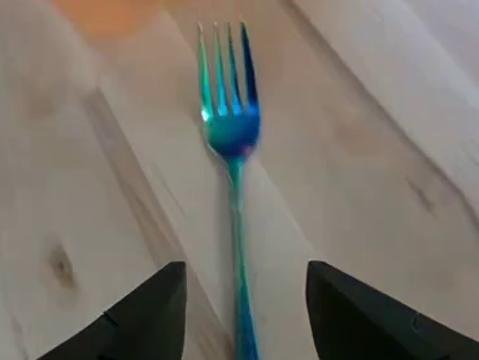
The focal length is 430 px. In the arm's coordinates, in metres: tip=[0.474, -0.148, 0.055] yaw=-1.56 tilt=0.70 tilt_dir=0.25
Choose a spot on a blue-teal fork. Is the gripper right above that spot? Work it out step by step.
Blue-teal fork: at (231, 116)
Where the gripper would land: (273, 306)
Gap right in the picture ≈ -0.013 m
Gap up in the picture ≈ 0.077 m
Picture right, in the arm's axes = (cos(yaw), sin(yaw)) = (cos(-1.56), sin(-1.56)) = (0.011, -1.000)
Picture up, in the arm's axes = (-sin(yaw), cos(yaw)) = (1.000, 0.011)
Move = gap right × picture right + gap up × picture up = -0.013 × (0.011, -1.000) + 0.077 × (1.000, 0.011) = (0.077, 0.014) m
Goal = tip + move = (0.474, -0.148) + (0.077, 0.014) = (0.551, -0.134) m
Length of the move = √(0.077² + 0.014²) = 0.078 m
Lined up (within 0.02 m)? 0.078 ≥ 0.02, so no
